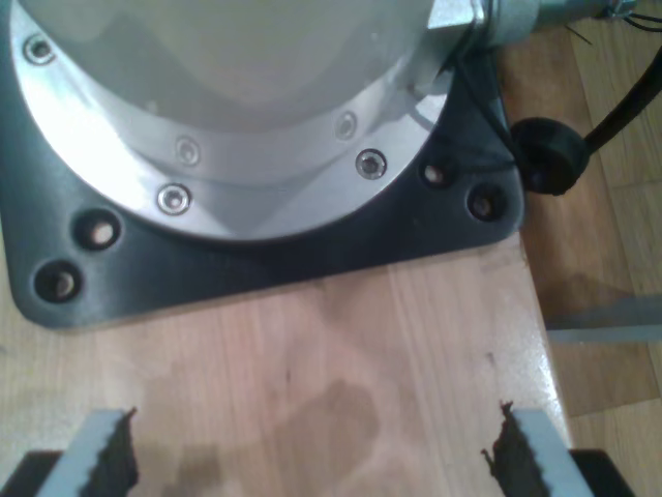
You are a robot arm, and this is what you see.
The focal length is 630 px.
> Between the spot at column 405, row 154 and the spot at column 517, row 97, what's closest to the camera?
the spot at column 405, row 154
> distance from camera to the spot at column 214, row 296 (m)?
~0.178 meters
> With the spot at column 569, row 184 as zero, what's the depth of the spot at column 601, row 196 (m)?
~0.918 meters
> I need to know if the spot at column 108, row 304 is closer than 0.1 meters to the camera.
no
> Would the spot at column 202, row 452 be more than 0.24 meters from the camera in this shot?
no
